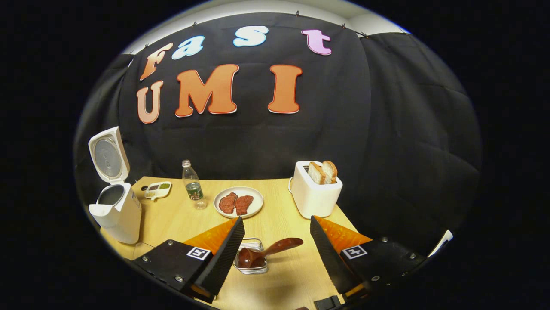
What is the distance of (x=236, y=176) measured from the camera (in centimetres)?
77.7

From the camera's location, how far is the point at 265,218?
0.450m

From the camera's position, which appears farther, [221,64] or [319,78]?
[319,78]

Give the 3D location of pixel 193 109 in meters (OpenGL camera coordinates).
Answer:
(-0.435, 0.288, -0.595)

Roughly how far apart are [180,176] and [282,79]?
90.9 centimetres

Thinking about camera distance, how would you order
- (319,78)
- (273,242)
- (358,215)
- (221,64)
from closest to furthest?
(273,242), (221,64), (319,78), (358,215)

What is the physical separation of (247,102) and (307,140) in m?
0.388

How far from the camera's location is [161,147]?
2.155 feet

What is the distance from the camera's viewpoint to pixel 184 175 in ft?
1.326

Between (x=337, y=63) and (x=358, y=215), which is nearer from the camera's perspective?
(x=337, y=63)

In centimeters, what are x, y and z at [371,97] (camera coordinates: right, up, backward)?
(62.2, 44.5, -65.9)

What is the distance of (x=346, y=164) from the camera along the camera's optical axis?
2.693ft

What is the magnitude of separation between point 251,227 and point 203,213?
20.7cm

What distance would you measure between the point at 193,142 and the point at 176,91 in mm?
364

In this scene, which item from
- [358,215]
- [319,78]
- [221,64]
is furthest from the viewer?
[358,215]

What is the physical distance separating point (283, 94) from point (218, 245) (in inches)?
27.50

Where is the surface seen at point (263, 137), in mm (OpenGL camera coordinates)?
(-63, 119, -700)

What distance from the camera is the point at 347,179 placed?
2.795 ft

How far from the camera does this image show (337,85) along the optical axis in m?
0.624

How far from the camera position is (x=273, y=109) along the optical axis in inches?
25.59

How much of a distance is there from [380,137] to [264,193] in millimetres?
751

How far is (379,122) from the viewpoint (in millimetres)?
644

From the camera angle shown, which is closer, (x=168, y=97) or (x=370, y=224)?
(x=168, y=97)
